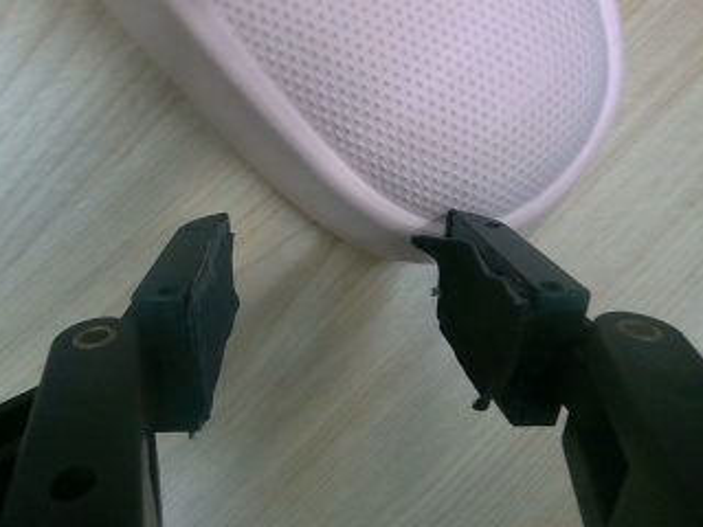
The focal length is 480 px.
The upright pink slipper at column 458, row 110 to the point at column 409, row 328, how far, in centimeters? Estimated: 6.0 cm.
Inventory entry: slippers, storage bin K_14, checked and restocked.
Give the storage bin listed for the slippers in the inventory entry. The slippers are listed in storage bin K_14.
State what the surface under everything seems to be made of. Wood or wood-effect laminate
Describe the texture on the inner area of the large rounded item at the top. It is covered in a regular pattern of small dots.
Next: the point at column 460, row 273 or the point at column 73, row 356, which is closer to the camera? The point at column 73, row 356 is in front.
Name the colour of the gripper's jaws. Black
